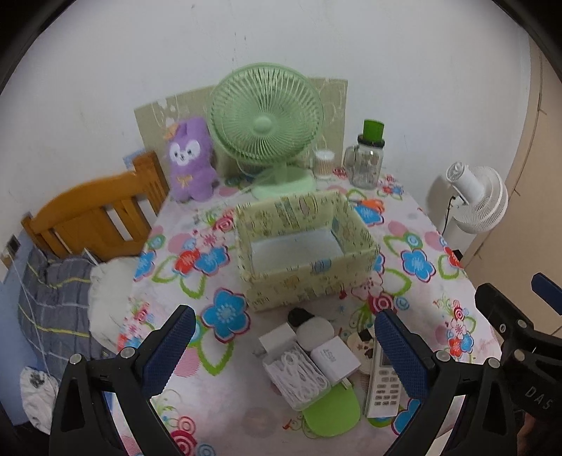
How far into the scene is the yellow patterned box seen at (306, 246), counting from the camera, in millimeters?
408 millimeters.
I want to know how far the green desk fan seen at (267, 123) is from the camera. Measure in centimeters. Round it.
33 centimeters.
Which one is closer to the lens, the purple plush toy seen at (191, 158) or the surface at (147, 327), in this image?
The surface at (147, 327).
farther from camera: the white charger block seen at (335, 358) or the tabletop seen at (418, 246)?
The tabletop.
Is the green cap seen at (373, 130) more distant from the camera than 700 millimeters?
No.
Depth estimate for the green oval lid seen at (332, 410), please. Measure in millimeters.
216 millimeters.
